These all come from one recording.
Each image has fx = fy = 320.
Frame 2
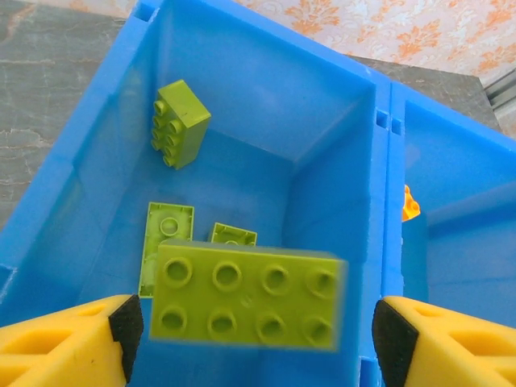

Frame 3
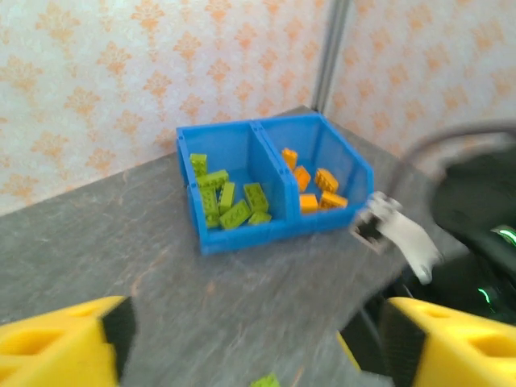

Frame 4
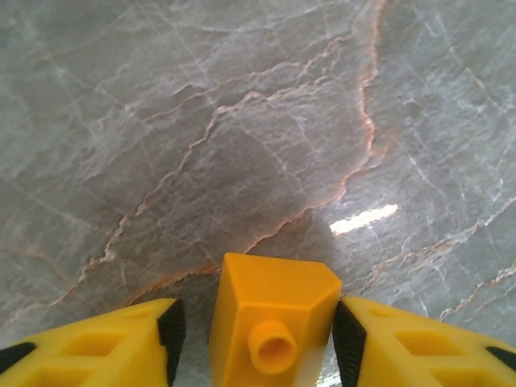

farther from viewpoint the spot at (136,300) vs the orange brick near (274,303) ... spot at (136,300)
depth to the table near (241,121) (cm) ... 8.6
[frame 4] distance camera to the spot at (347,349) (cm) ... 7.9
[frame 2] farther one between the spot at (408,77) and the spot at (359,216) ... spot at (408,77)
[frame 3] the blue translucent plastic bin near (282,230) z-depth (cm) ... 51.3
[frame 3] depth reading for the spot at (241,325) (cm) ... 44.0
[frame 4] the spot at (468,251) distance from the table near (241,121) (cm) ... 9.0
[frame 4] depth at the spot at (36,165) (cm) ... 7.8
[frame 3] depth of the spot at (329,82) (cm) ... 90.5
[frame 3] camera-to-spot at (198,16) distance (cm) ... 60.0
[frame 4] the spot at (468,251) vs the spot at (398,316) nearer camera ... spot at (398,316)
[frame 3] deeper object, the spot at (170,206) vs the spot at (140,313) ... spot at (170,206)
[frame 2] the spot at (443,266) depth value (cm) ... 28.8
